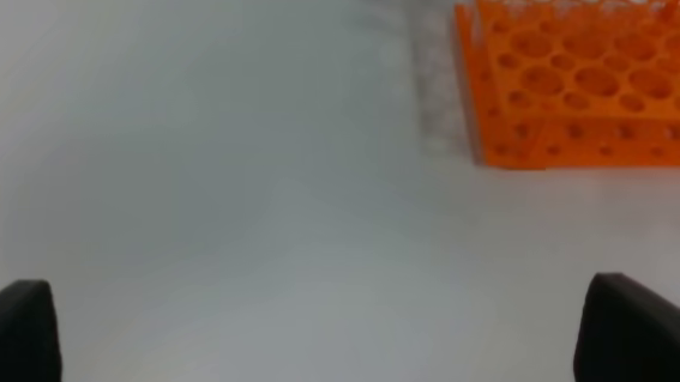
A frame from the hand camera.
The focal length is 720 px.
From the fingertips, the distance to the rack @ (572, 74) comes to 0.403 m.
